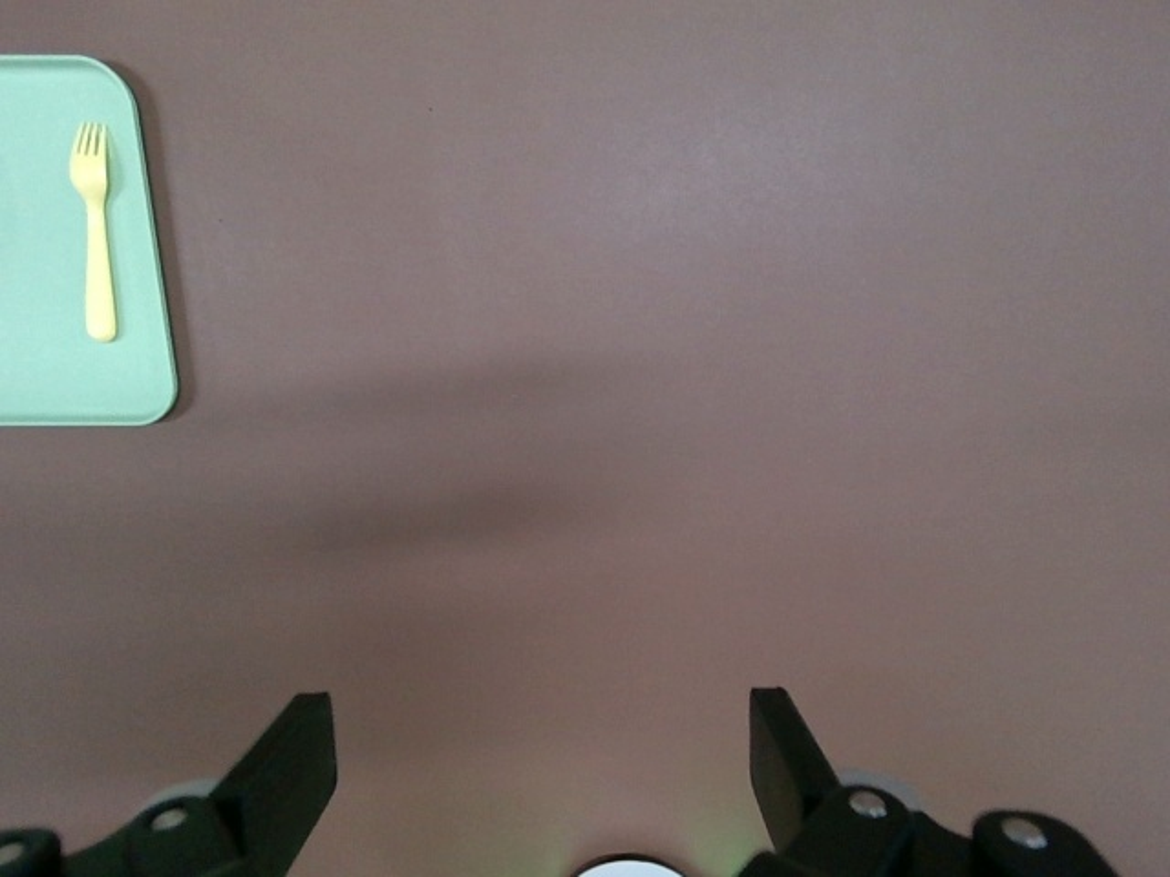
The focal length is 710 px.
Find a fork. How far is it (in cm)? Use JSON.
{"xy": [86, 159], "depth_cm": 50.7}
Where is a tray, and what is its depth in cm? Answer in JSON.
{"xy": [63, 379], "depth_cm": 55.1}
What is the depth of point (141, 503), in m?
0.57
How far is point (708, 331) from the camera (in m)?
0.52
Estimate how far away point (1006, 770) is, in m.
0.60
